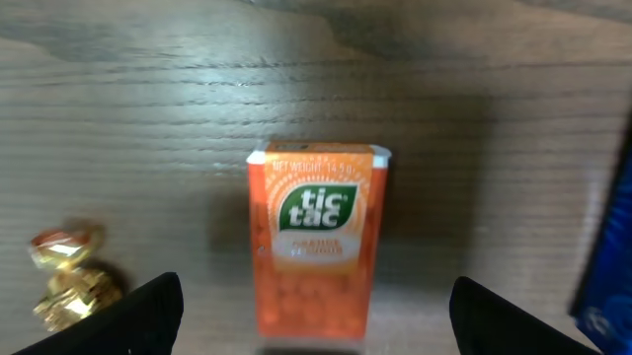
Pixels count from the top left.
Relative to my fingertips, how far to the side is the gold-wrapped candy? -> Left by 7.5 centimeters
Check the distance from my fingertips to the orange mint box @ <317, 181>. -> 3.6 centimeters
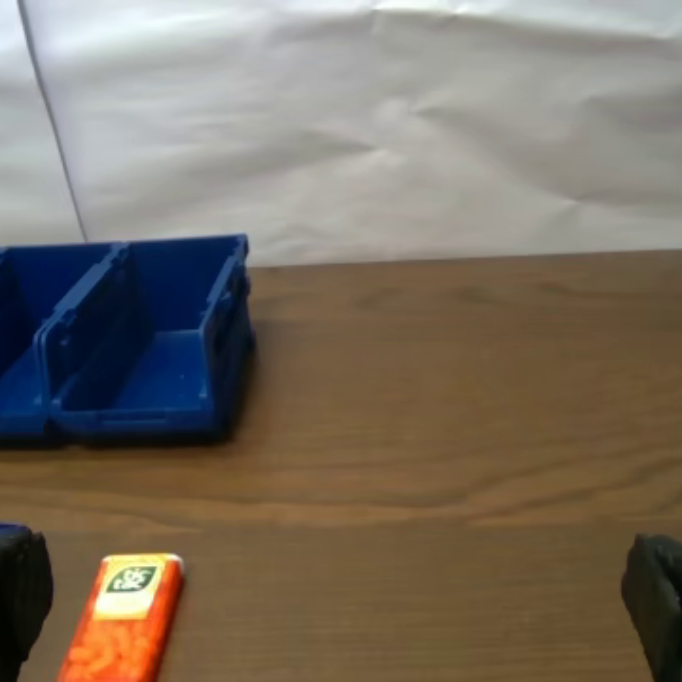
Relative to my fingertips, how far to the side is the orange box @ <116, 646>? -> Left by 9.4 centimeters
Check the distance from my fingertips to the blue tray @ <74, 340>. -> 32.6 centimeters
